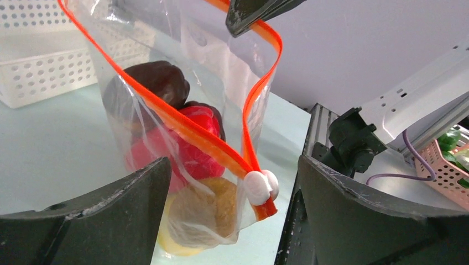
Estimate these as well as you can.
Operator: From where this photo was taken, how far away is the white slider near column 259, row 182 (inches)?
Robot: Roughly 4.3 inches.
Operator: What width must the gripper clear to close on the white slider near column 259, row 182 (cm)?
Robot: Roughly 1.6 centimeters.
